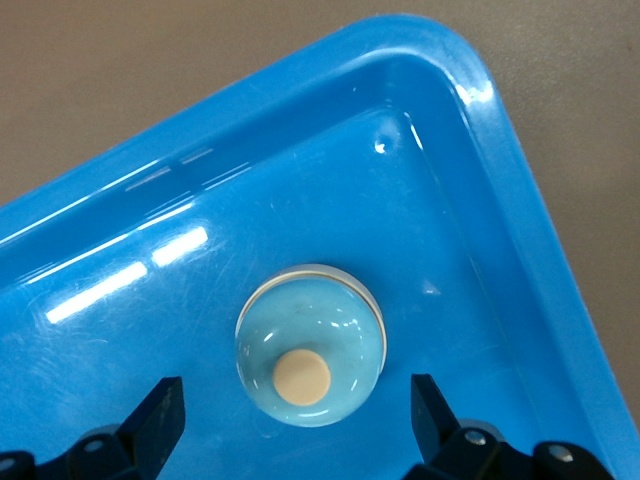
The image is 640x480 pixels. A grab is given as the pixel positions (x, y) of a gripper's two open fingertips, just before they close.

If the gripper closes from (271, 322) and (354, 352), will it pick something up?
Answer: No

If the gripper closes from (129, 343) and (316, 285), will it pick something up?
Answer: No

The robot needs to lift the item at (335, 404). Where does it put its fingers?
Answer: [[222, 309], [405, 365]]

